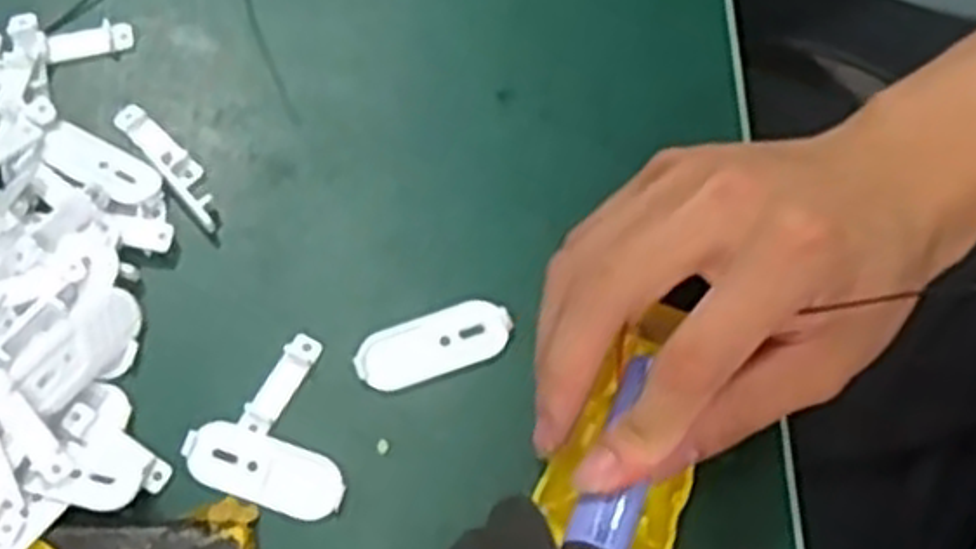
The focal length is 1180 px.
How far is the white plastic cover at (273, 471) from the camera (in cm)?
35.9
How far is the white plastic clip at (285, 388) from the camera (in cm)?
36.9
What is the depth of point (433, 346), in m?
0.372
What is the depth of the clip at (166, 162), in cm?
39.3
